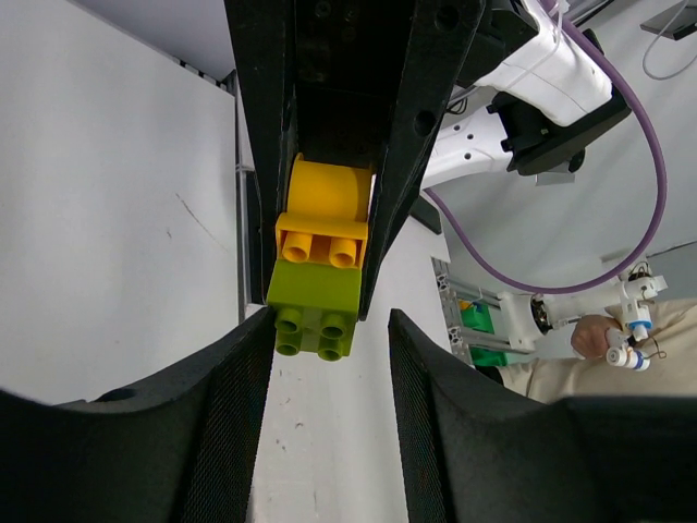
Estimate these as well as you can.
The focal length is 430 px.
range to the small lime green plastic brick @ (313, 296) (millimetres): 142
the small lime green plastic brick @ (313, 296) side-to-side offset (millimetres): left: 5
